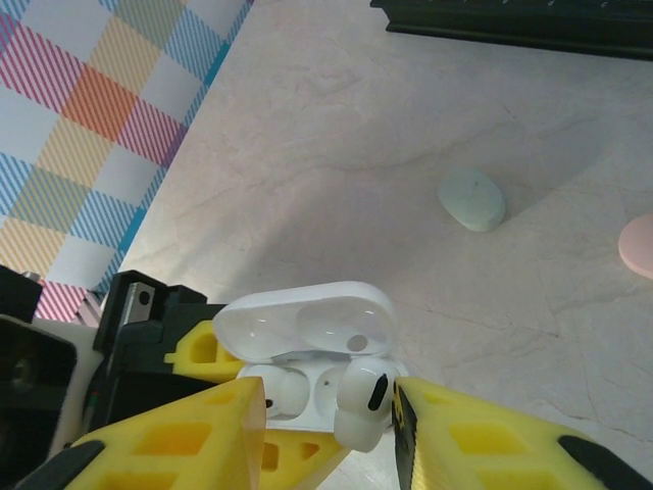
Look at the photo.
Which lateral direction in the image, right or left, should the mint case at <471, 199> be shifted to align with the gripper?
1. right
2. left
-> 2
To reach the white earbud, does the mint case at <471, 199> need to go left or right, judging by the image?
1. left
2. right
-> 1
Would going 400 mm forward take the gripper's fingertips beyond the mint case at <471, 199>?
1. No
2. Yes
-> 2
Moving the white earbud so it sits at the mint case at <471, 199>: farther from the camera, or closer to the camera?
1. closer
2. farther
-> 2
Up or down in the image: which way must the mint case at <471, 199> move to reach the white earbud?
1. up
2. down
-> 2
